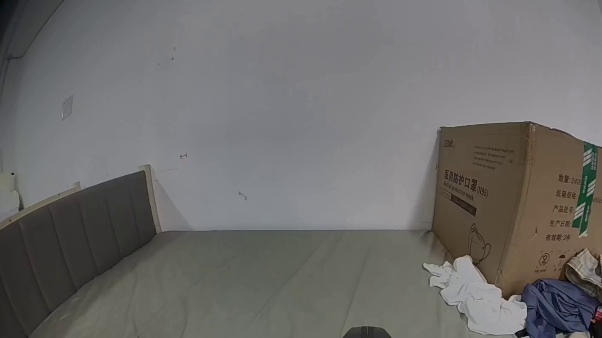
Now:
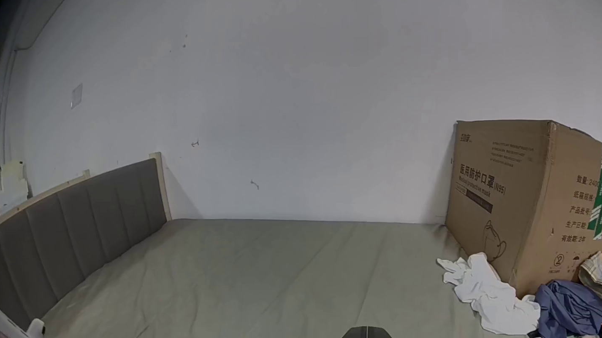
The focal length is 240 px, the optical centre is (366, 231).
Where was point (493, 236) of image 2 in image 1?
[478, 238]
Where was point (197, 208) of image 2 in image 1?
[186, 220]
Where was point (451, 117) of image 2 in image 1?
[434, 124]
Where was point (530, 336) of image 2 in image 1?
[518, 335]
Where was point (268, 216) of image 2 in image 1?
[256, 227]
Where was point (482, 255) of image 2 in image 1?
[468, 258]
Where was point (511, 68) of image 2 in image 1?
[492, 73]
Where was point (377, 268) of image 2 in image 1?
[363, 274]
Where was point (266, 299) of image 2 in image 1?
[254, 307]
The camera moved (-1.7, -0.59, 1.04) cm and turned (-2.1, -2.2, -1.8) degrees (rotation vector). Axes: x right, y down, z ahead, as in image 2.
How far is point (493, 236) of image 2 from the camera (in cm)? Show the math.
Same point in image 1: (478, 238)
Lens distortion: too large to triangulate
Depth by eye: about 68.7 cm
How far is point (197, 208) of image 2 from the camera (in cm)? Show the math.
Same point in image 1: (186, 220)
Lens distortion: too large to triangulate
Depth by eye: about 108.8 cm
